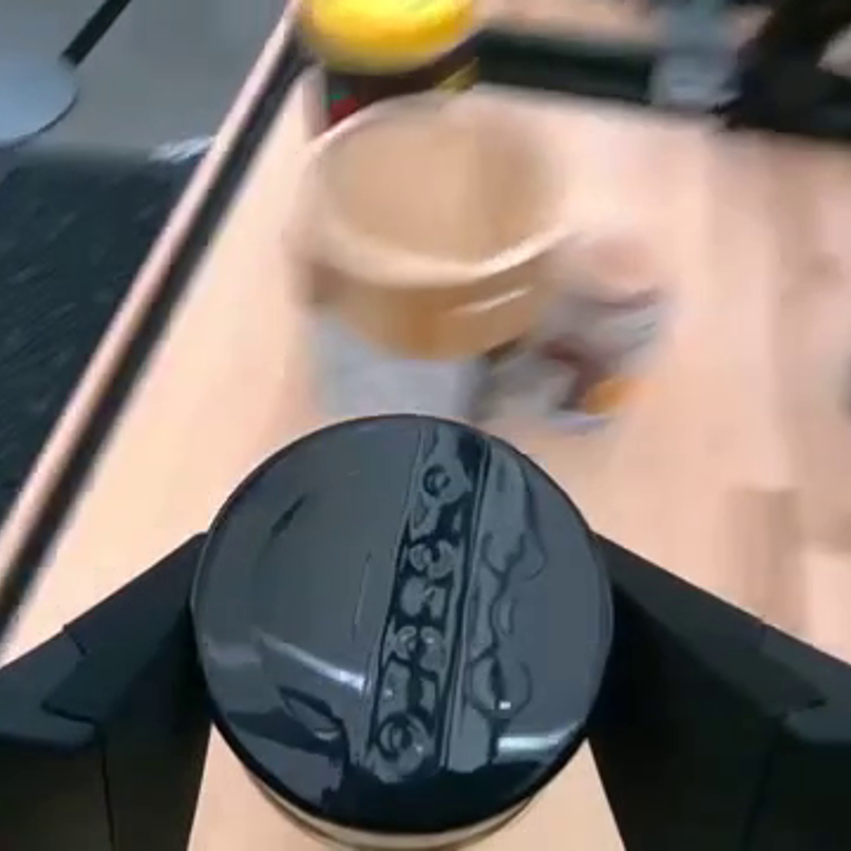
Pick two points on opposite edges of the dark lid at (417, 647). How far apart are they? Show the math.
True span: about 4.4 cm
Edge pixels: (275, 457), (531, 799)
Span in pixels = sqrt((531 - 275)^2 + (799 - 457)^2) = 427 px
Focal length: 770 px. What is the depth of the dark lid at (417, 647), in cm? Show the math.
Depth = focal length * true span / span in pixels = 770 * 4.4 / 427 = 7.9 cm
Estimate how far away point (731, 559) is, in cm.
38.8
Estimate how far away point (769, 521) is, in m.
0.40
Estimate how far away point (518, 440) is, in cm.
26.2
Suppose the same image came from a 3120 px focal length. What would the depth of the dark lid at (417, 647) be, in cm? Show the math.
Depth = focal length * true span / span in pixels = 3120 * 4.4 / 427 = 32.1 cm
